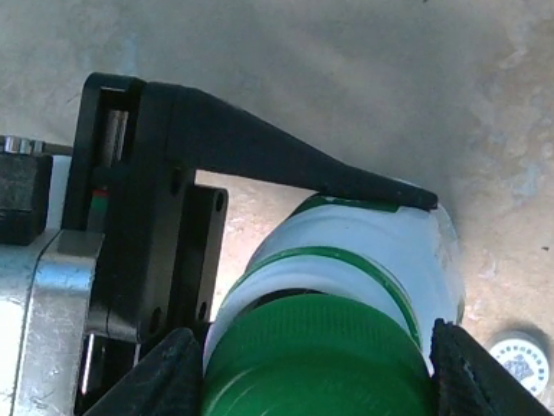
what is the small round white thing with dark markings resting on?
It's on the mottled gray-tan surface.
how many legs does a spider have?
A spider has eight legs.
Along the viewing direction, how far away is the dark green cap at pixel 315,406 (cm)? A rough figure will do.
Roughly 9 cm
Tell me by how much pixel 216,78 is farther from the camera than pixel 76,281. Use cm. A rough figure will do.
Roughly 21 cm
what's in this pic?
A wrist or gripper camera view of a black gripper around a white bottle with a green cap, above a worn, mottled surface.
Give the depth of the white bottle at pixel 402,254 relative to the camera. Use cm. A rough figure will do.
Roughly 13 cm
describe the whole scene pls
A black mechanical gripper with a silver metal part on the left reaches around a white container with a green ridged cap. The surface below is grayish and tan with worn, blotchy patches. A small round white item with dark markings sits near the right edge.
